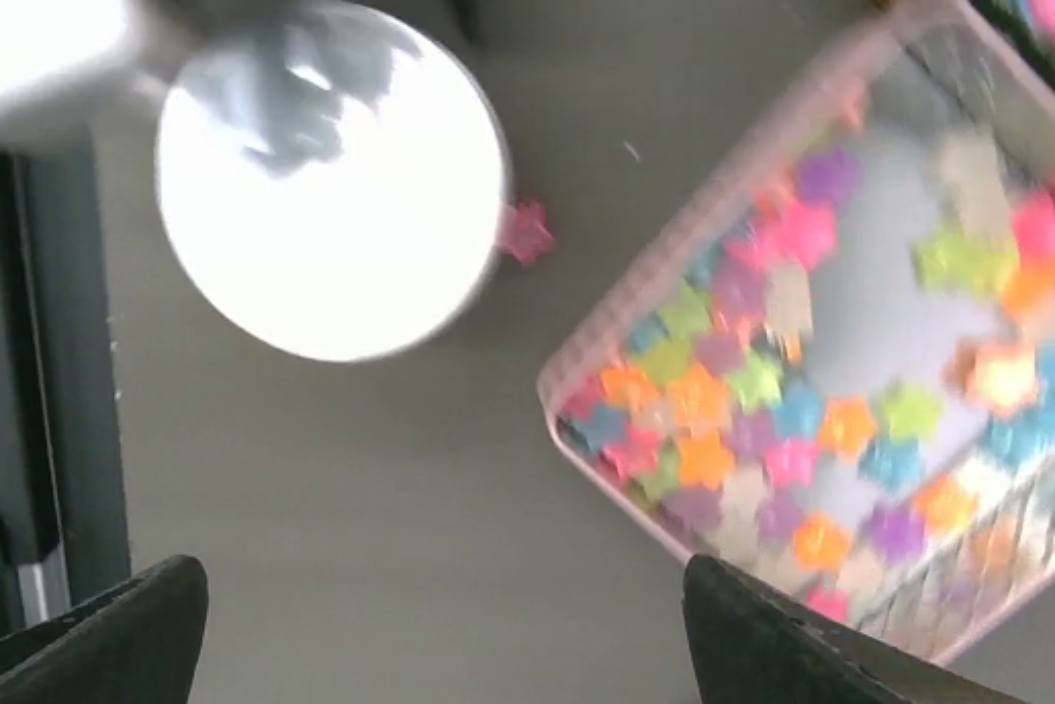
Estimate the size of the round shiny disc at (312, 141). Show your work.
Actual span ≈ 8.2 cm
Edges: (252, 25), (416, 343)
Span in the image = sqrt((416 - 252)^2 + (343 - 25)^2) = 358 px
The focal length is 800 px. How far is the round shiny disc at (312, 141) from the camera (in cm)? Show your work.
Depth = focal length * actual span / span in the image = 800 * 8.2 / 358 = 18.3 cm
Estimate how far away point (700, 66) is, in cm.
27.1
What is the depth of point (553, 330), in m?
0.302
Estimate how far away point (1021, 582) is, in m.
0.281
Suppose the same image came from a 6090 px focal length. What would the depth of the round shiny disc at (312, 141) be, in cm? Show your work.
Depth = focal length * actual span / span in the image = 6090 * 8.2 / 358 = 139.5 cm
